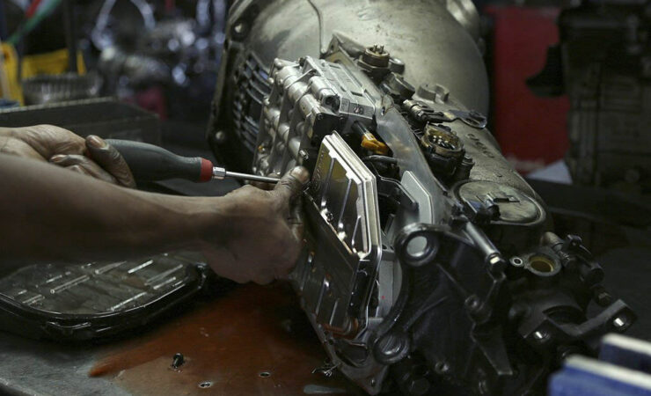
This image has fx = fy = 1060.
(1) Please compute the straight-line distance between the screwdriver shaft at (241, 176) and the spot at pixel (136, 217). [centimeters] Round it.
Solution: 23 cm
(2) Tell which is farther away: the screwdriver or the spot at pixel (136, 217).
Solution: the screwdriver
(3) Hey, which is nearer the camera, the screwdriver shaft or the spot at pixel (544, 313)?
Solution: the spot at pixel (544, 313)
(4) Are the camera and the spot at pixel (3, 185) separated by more than 160 cm?
Solution: no
(5) The screwdriver at (173, 164) is how far from the spot at pixel (384, 172)? [centimeters] Round it.
Solution: 23 cm
(6) How far is the spot at pixel (3, 185) away from the spot at pixel (544, 313)? [centimeters] Round it.
Solution: 50 cm
(7) How far off is the spot at pixel (384, 172) from whoever took this picture? [centimeters] Round it.
Solution: 112 cm
